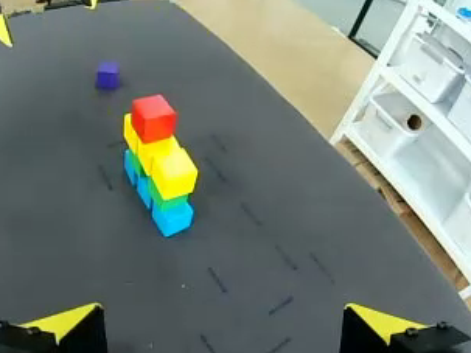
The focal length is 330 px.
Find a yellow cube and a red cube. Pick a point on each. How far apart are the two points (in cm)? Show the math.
Yellow cube: pixel (174, 173), depth ≈ 27.7 cm
Red cube: pixel (154, 118), depth ≈ 26.9 cm
Offset across the image ≈ 4.9 cm
Depth offset = 27.7 − 26.9 = 0.8 cm
Total distance = √(offset across the image² + depth offset²) = √(4.9² + 0.8²) = 5.0 cm
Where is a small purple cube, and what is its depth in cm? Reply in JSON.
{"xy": [109, 69], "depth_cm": 44.3}
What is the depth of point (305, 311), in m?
0.324
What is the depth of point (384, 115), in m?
1.465
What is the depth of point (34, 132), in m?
0.370
